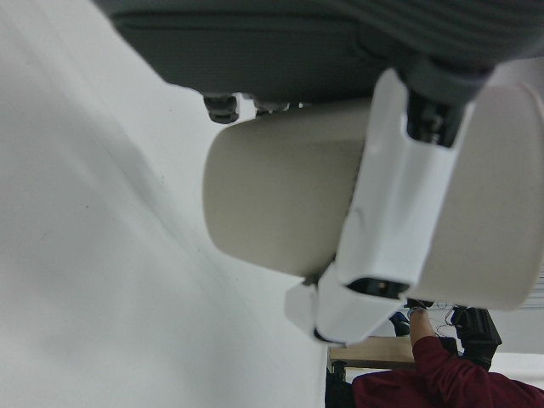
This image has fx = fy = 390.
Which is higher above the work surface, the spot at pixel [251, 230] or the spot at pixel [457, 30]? The spot at pixel [457, 30].
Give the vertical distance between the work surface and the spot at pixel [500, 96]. 22.5cm.
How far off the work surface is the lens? 20.0cm.
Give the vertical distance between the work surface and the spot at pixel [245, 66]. 16.7cm.
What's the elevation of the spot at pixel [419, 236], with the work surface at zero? 20.4cm.
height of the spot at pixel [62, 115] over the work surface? 0.0cm.
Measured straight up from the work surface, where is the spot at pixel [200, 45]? 16.0cm.
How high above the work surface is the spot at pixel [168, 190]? 0.0cm.
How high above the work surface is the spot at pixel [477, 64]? 21.4cm.
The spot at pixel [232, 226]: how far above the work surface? 15.0cm.
